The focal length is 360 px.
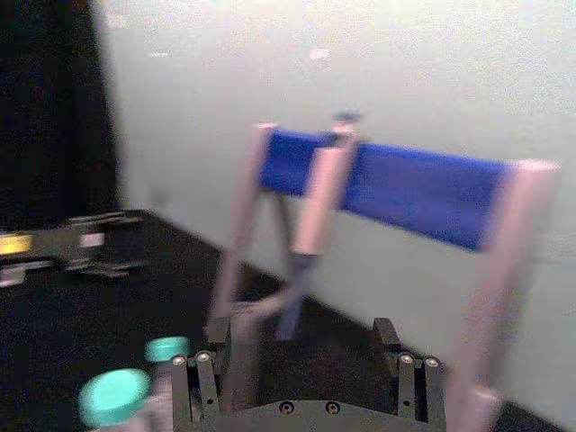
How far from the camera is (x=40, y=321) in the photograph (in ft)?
1.53

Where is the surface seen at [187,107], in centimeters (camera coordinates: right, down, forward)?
(-19.7, -21.8, 70.9)

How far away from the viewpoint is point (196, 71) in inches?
26.04

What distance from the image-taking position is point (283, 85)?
0.52 metres

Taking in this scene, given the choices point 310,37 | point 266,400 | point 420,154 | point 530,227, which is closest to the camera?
point 530,227

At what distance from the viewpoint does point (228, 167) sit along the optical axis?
66.1 centimetres

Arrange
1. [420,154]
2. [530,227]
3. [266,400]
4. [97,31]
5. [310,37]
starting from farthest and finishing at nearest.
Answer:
[97,31] > [310,37] > [266,400] > [420,154] > [530,227]

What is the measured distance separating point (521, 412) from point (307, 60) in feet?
1.60

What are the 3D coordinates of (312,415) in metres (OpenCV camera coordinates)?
(0.007, 0.055, 0.097)

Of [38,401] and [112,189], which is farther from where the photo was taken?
[112,189]

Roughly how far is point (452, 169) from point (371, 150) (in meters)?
0.07

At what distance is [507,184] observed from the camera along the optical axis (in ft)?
0.81

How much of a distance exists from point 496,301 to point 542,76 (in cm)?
21.3

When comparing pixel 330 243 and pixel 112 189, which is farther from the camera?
pixel 112 189

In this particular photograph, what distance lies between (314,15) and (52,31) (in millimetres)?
729

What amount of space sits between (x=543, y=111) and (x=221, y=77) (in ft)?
1.57

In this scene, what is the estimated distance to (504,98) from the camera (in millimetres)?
337

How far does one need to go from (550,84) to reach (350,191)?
0.652 feet

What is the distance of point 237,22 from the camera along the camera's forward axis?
0.56m

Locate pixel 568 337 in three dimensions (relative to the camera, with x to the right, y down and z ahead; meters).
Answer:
(0.275, 0.119, 0.342)

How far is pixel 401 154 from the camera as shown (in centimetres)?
30.5

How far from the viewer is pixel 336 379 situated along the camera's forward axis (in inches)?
15.87
